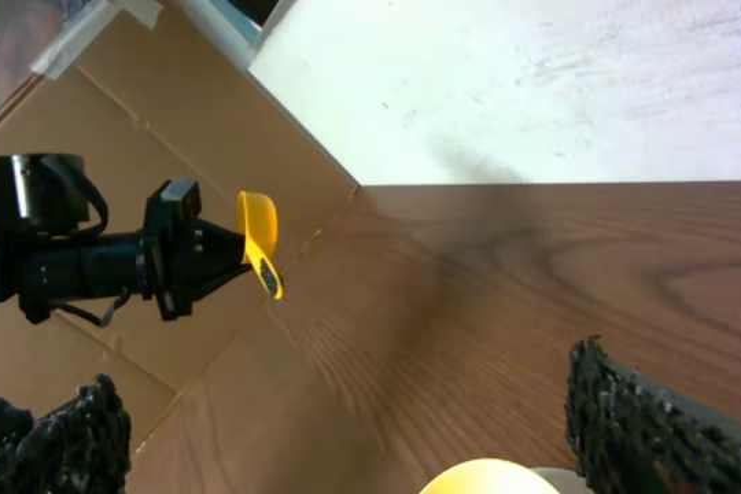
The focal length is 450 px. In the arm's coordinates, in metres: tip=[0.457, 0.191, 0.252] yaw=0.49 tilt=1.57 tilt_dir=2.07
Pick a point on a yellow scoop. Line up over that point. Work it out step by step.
Yellow scoop: pixel (255, 214)
Going straight down, the gripper lands: below the image
Offset right in the image ≈ -0.090 m
Offset up in the image ≈ 0.279 m
Image right, in the arm's axes = (cos(yaw), sin(yaw)) = (cos(0.49), sin(0.49)) = (0.882, 0.471)
Image up, in the arm's axes = (-sin(yaw), cos(yaw)) = (-0.471, 0.882)
Move = offset right × image right + offset up × image up = -0.090 × (0.882, 0.471) + 0.279 × (-0.471, 0.882) = (-0.211, 0.204) m
Goal = tip + move = (0.457, 0.191) + (-0.211, 0.204) = (0.246, 0.395) m
Length of the move = √((-0.211)² + 0.204²) = 0.293 m
Lined up already (within 0.02 m)? 0.293 ≥ 0.02, so no
